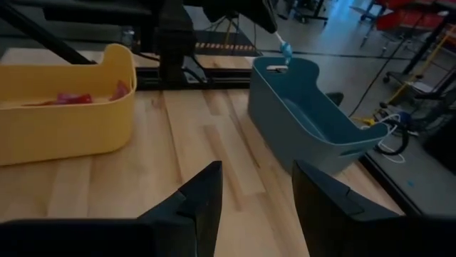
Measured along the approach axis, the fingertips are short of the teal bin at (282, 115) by 0.29 meters.
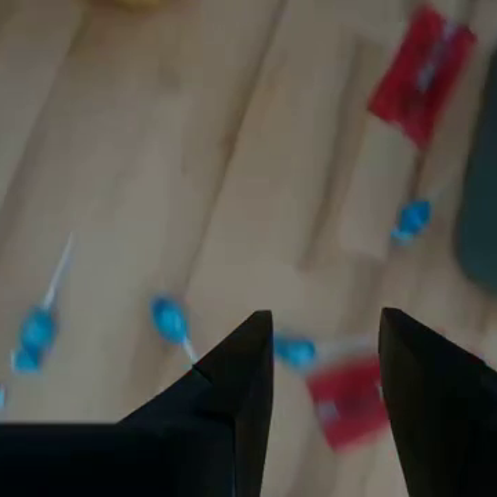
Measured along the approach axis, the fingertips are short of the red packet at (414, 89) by 0.29 meters.
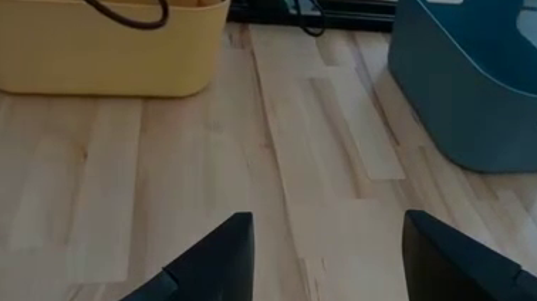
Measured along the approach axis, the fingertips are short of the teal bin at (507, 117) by 0.33 meters.
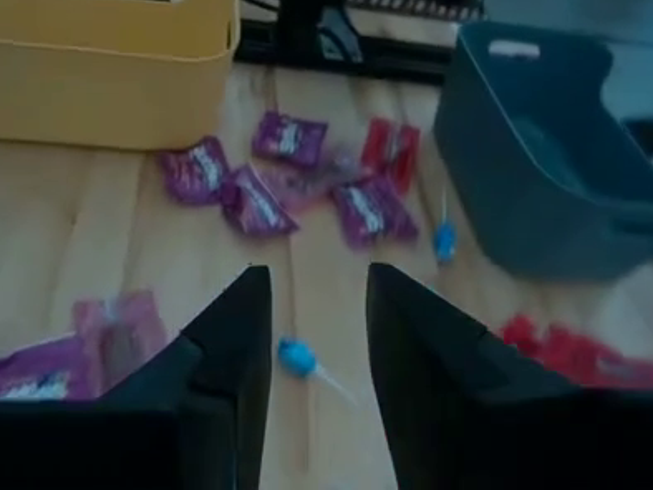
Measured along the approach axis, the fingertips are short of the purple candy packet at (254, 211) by 0.34 meters.
